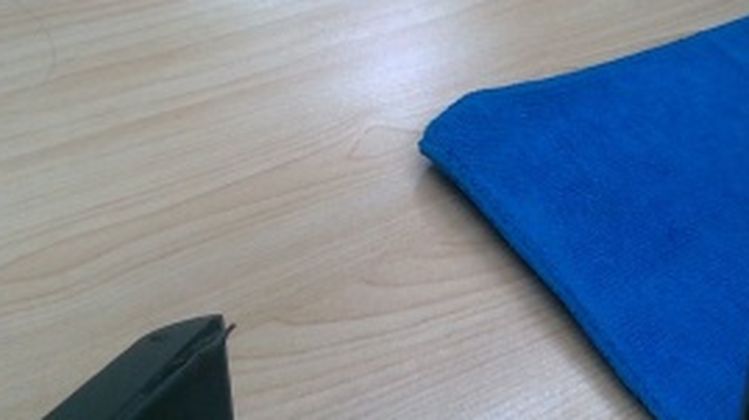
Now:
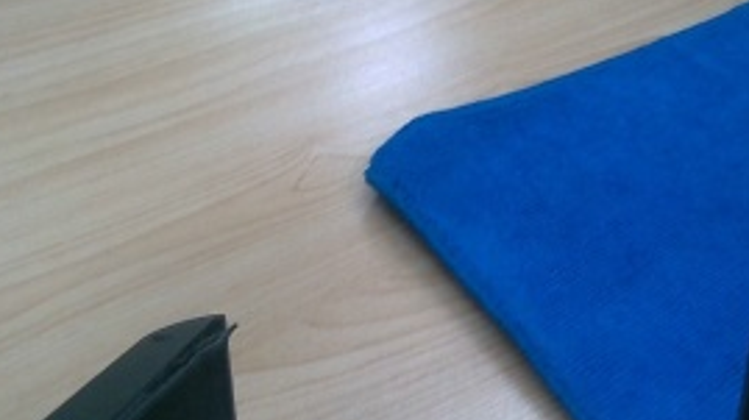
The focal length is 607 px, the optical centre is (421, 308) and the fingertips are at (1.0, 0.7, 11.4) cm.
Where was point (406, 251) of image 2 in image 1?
[459, 219]
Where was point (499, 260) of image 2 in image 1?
[548, 230]
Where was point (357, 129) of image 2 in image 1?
[408, 104]
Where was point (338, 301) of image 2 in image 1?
[392, 263]
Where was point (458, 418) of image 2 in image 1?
[509, 375]
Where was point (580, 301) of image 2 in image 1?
[625, 272]
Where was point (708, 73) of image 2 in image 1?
[744, 68]
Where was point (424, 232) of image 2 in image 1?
[477, 200]
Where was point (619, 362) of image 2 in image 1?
[663, 330]
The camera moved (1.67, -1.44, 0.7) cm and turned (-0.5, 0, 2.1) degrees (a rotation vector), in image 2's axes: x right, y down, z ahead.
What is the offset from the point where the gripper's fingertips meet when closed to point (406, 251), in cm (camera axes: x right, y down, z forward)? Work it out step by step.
In image 1: (459, 219)
Lens distortion: small
Corrected for the turn = (459, 219) rotated by (0.5, 0, -2.1) degrees = (456, 212)
Disparity in x = 456 - 406 = 50 px
Pixels from centre = 456 - 421 = 35 px
Depth = (focal length * move right - pixels from centre * move ahead) / disparity = (607 * 1.67 - 35 * 0.7) / 50 = (1013.69 - 24.5) / 50 = 989.19 / 50 = 19.8 cm
Right of the camera = (x - centre x) * depth / focal length = (406 - 421) * 19.8 / 607 = -0.5 cm
Down from the camera = (y - centre y) * depth / focal length = (251 - 308) * 19.8 / 607 = -1.9 cm
From the fingertips = (right, down, depth) - fingertips = (-0.5, -1.9, 19.8) - (1.0, 0.7, 11.4) = (-1.5, -2.6, 8.4) cm
Between the fingers? no
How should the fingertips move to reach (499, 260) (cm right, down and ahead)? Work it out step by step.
In image 1: (548, 230)
Lens distortion: small
Corrected for the turn = (548, 230) rotated by (0.5, 0, -2.1) degrees = (545, 220)
Disparity in x = 545 - 499 = 46 px
Pixels from centre = 545 - 421 = 124 px
Depth = (focal length * move right - pixels from centre * move ahead) / disparity = (607 * 1.67 - 124 * 0.7) / 46 = (1013.69 - 86.8) / 46 = 926.89 / 46 = 20.1 cm
Right of the camera = (x - centre x) * depth / focal length = (499 - 421) * 20.1 / 607 = 2.6 cm
Down from the camera = (y - centre y) * depth / focal length = (260 - 308) * 20.1 / 607 = -1.6 cm
From the fingertips = (right, down, depth) - fingertips = (2.6, -1.6, 20.1) - (1.0, 0.7, 11.4) = (1.6, -2.3, 8.7) cm
Between the fingers? no
